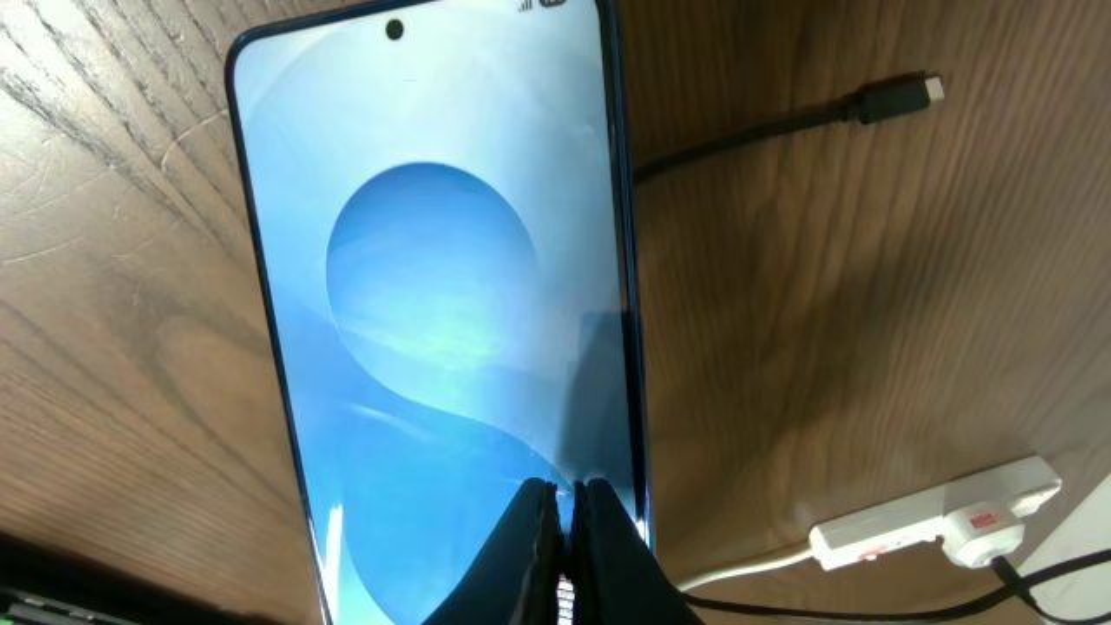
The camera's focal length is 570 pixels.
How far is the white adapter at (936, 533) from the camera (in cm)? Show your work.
Actual size ≈ 20.1 cm
Endpoints: (826, 569), (1052, 496)
Size in the image = √((1052 - 826)² + (569 - 496)²) = 237 px
Distance = focal length × actual size / size in the image = 570 × 20.1 / 237 = 48.3 cm
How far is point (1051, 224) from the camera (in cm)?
26.5
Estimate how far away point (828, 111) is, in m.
0.197
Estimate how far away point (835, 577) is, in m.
0.623
